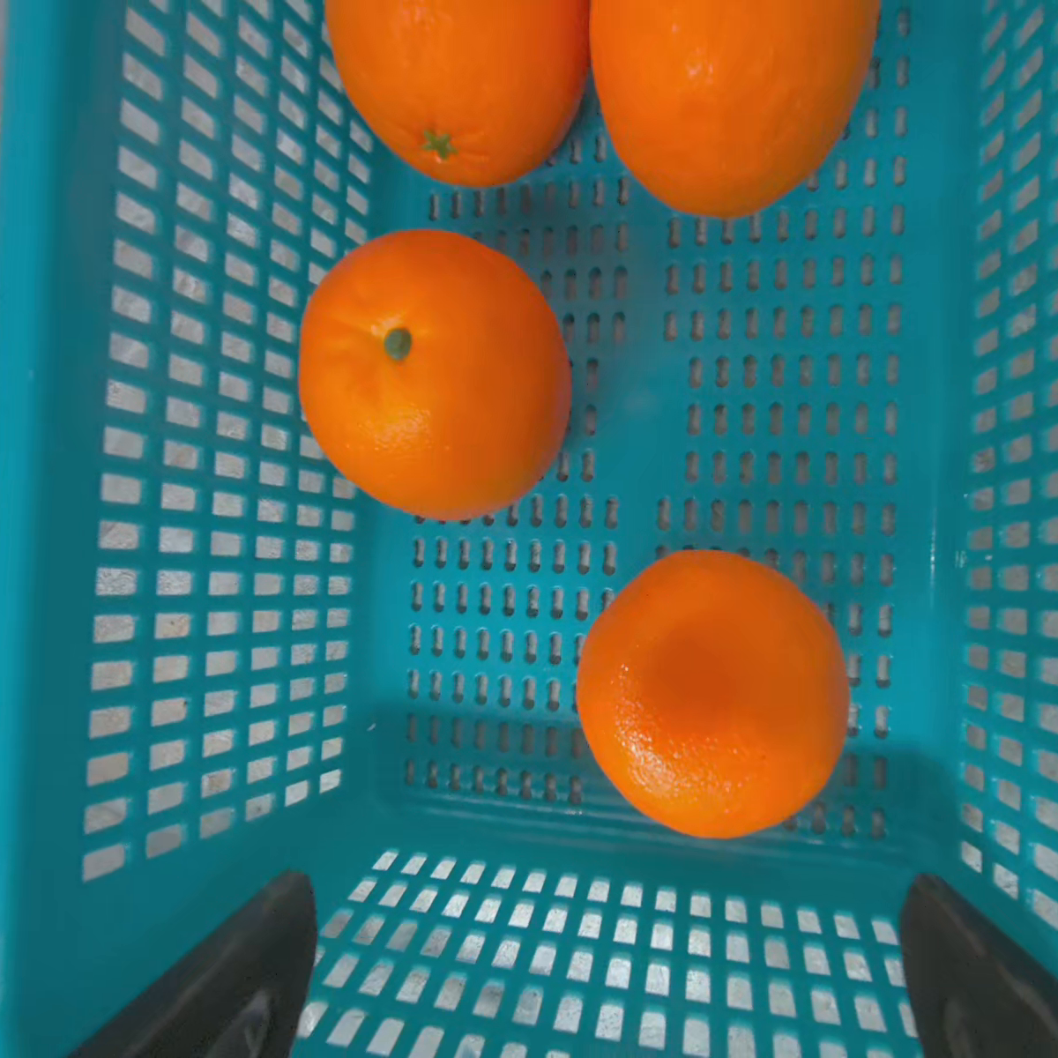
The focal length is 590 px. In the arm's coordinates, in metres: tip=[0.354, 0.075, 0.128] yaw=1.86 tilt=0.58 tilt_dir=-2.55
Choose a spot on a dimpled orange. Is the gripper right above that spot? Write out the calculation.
Dimpled orange: at (713, 690)
Where the gripper would land: (648, 793)
Gap right in the image ≈ 0.017 m
Gap up in the image ≈ 0.024 m
Image right, in the arm's axes = (cos(yaw), sin(yaw)) = (cos(1.86), sin(1.86)) = (-0.285, 0.958)
Image up, in the arm's axes = (-sin(yaw), cos(yaw)) = (-0.958, -0.285)
Move = gap right × image right + gap up × image up = 0.017 × (-0.285, 0.958) + 0.024 × (-0.958, -0.285) = (-0.028, 0.009) m
Goal = tip + move = (0.354, 0.075) + (-0.028, 0.009) = (0.326, 0.084) m
Distance to move = √((-0.028)² + 0.009²) = 0.029 m
Lined up (within 0.02 m)? 0.029 ≥ 0.02, so no
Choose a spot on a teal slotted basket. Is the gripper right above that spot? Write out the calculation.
Teal slotted basket: at (39, 549)
Where the gripper would land: (648, 793)
Gap right in the image ≈ -0.128 m
Gap up in the image ≈ 0.054 m
Image right, in the arm's axes = (cos(yaw), sin(yaw)) = (cos(1.86), sin(1.86)) = (-0.285, 0.958)
Image up, in the arm's axes = (-sin(yaw), cos(yaw)) = (-0.958, -0.285)
Move = gap right × image right + gap up × image up = -0.128 × (-0.285, 0.958) + 0.054 × (-0.958, -0.285) = (-0.015, -0.138) m
Goal = tip + move = (0.354, 0.075) + (-0.015, -0.138) = (0.339, -0.063) m
Distance to move = √((-0.015)² + (-0.138)²) = 0.139 m
Lined up (within 0.02 m)? 0.139 ≥ 0.02, so no
